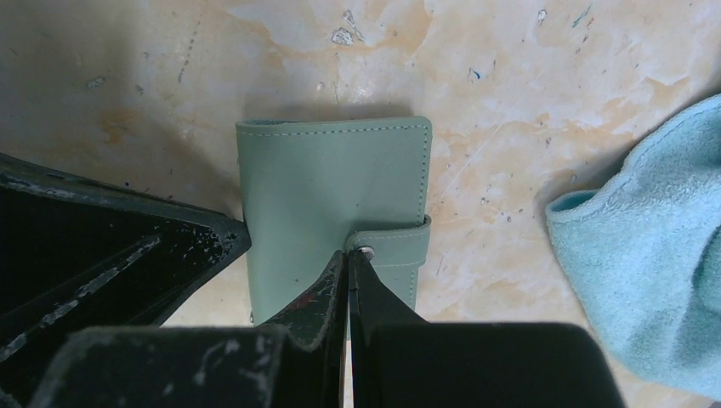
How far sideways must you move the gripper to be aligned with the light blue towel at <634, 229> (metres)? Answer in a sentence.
Laterally, the light blue towel at <634, 229> lies away from the gripper tips by 0.141 m to the right.
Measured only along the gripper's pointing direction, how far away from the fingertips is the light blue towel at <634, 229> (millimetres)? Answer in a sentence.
Ignoring sideways offset, the light blue towel at <634, 229> is ahead of the fingertips along the gripper's pointing direction by 28 mm.
